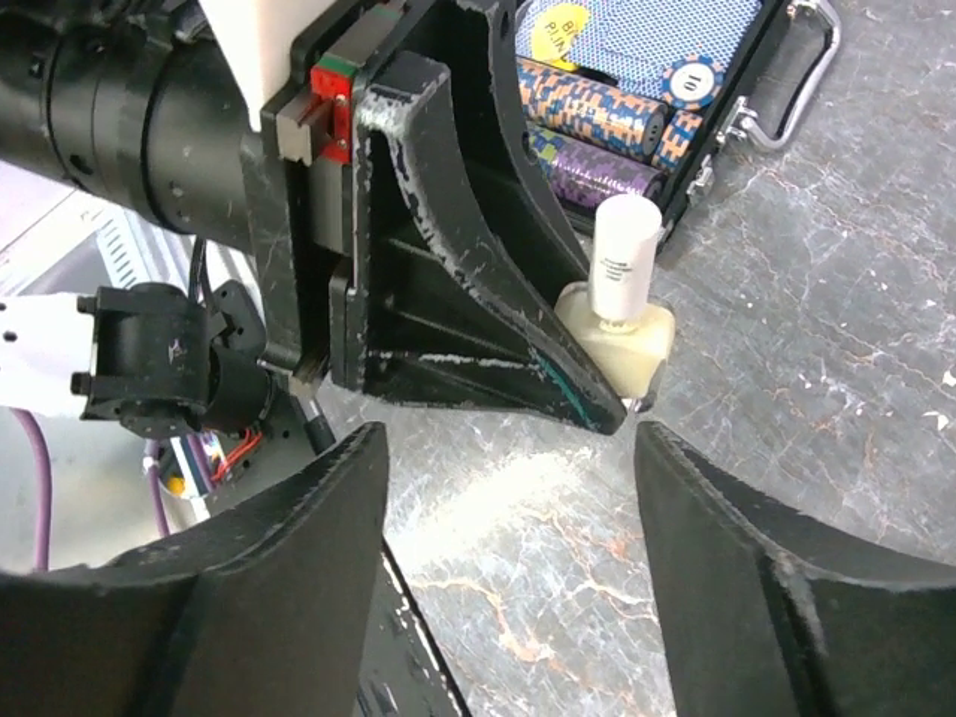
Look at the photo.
Is the gap between the gripper fingertips and the small white bottle larger than 3.2 centimetres, measured in a straight line?

Yep

Hey, the gripper's getting a bit close to the white cap @ column 631, row 220 — which way should it scoot sideways to back off?

left

